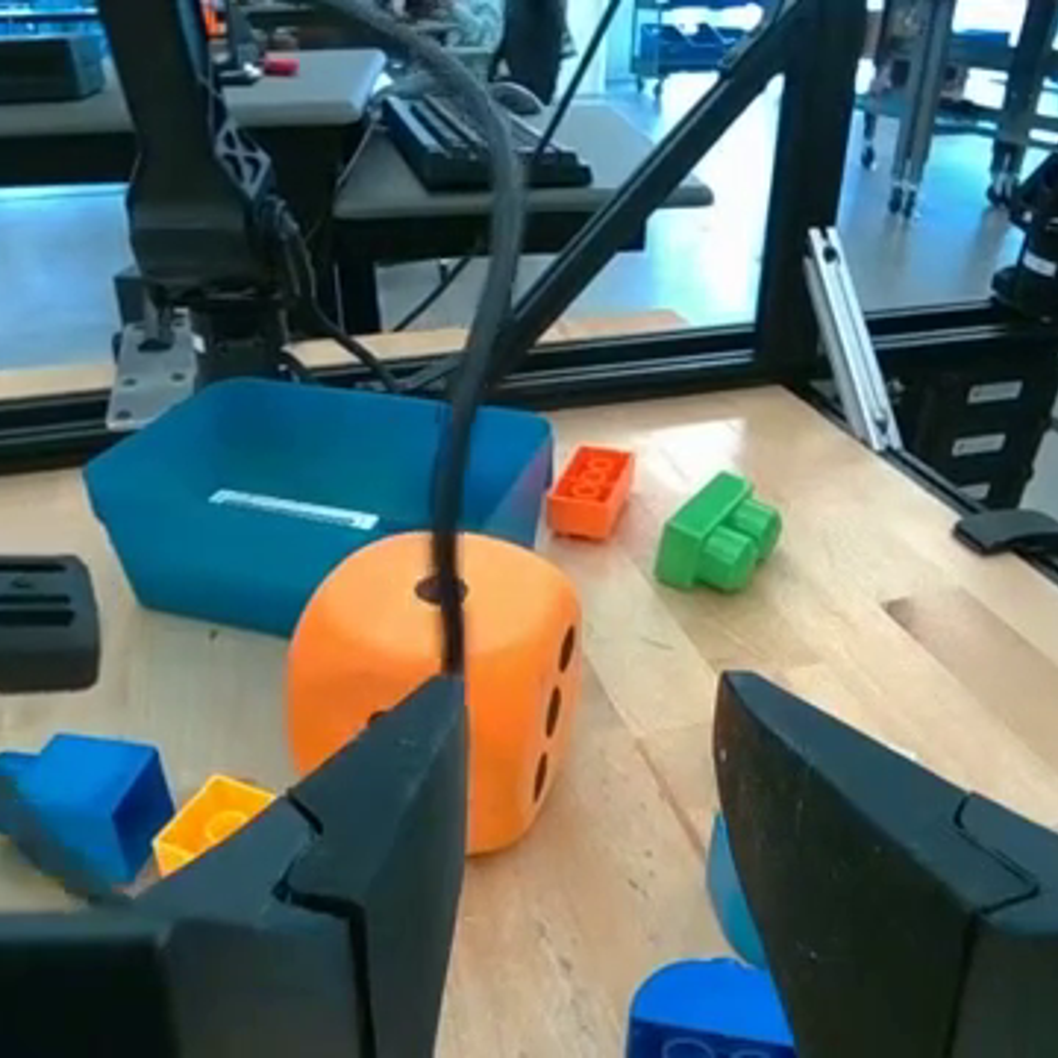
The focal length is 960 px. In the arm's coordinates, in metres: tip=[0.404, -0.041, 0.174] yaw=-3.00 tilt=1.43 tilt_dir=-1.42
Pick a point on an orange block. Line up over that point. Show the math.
Orange block: at (365, 642)
Where the gripper would land: below the image
Offset right in the image ≈ -0.052 m
Offset up in the image ≈ 0.148 m
Image right, in the arm's axes = (cos(yaw), sin(yaw)) = (cos(-3.00), sin(-3.00)) = (-0.990, -0.141)
Image up, in the arm's axes = (-sin(yaw), cos(yaw)) = (0.141, -0.990)
Move = offset right × image right + offset up × image up = -0.052 × (-0.990, -0.141) + 0.148 × (0.141, -0.990) = (0.072, -0.139) m
New position = tip + move = (0.404, -0.041) + (0.072, -0.139) = (0.476, -0.180) m
Distance to move = √(0.072² + (-0.139)²) = 0.157 m
Lined up before the move (within 0.02 m)? 0.157 ≥ 0.02, so no
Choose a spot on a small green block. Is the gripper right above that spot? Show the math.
Small green block: at (718, 539)
Where the gripper would land: below the image
Offset right in the image ≈ 0.086 m
Offset up in the image ≈ 0.296 m
Image right, in the arm's axes = (cos(yaw), sin(yaw)) = (cos(-3.00), sin(-3.00)) = (-0.990, -0.141)
Image up, in the arm's axes = (-sin(yaw), cos(yaw)) = (0.141, -0.990)
Move = offset right × image right + offset up × image up = 0.086 × (-0.990, -0.141) + 0.296 × (0.141, -0.990) = (-0.043, -0.305) m
New position = tip + move = (0.404, -0.041) + (-0.043, -0.305) = (0.361, -0.346) m
Distance to move = √((-0.043)² + (-0.305)²) = 0.308 m
Lined up (within 0.02 m)? 0.308 ≥ 0.02, so no
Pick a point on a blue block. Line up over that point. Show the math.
Blue block: at (92, 783)
Where the gripper would land: below the image
Offset right in the image ≈ -0.142 m
Offset up in the image ≈ 0.140 m
Image right, in the arm's axes = (cos(yaw), sin(yaw)) = (cos(-3.00), sin(-3.00)) = (-0.990, -0.141)
Image up, in the arm's axes = (-sin(yaw), cos(yaw)) = (0.141, -0.990)
Move = offset right × image right + offset up × image up = -0.142 × (-0.990, -0.141) + 0.140 × (0.141, -0.990) = (0.160, -0.119) m
New position = tip + move = (0.404, -0.041) + (0.160, -0.119) = (0.564, -0.160) m
Distance to move = √(0.160² + (-0.119)²) = 0.199 m
Lined up before the move (within 0.02 m)? 0.199 ≥ 0.02, so no
